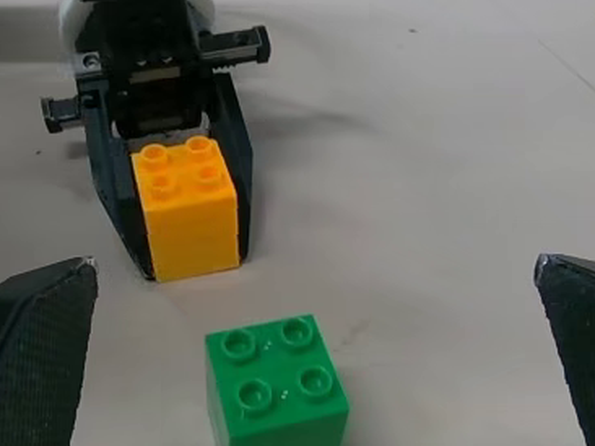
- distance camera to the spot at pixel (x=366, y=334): 22 centimetres.
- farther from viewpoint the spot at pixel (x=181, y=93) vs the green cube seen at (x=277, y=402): The spot at pixel (x=181, y=93).
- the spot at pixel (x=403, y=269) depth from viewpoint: 24 centimetres.
